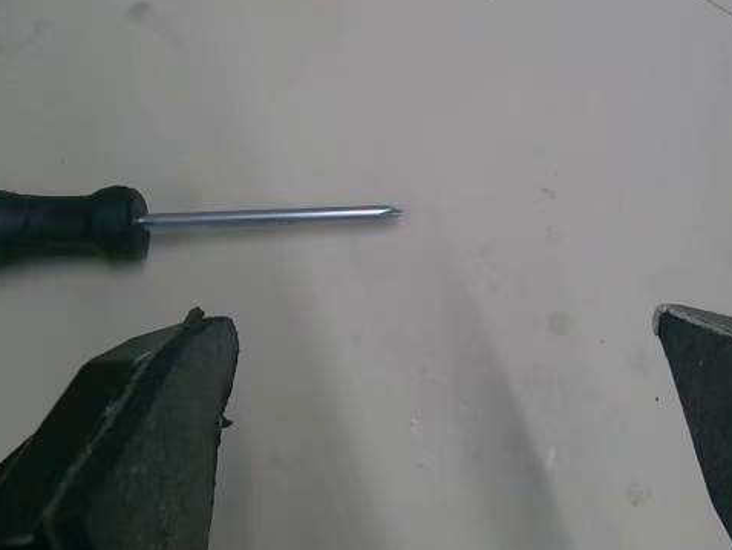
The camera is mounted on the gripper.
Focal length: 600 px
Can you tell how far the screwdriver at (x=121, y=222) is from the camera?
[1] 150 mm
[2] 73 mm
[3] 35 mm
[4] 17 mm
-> [1]
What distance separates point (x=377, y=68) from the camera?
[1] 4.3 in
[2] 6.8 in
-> [2]
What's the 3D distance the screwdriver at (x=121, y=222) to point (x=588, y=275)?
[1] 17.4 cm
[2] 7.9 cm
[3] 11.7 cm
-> [3]
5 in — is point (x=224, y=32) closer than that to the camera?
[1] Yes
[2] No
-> [2]
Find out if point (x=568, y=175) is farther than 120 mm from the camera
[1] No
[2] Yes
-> [2]
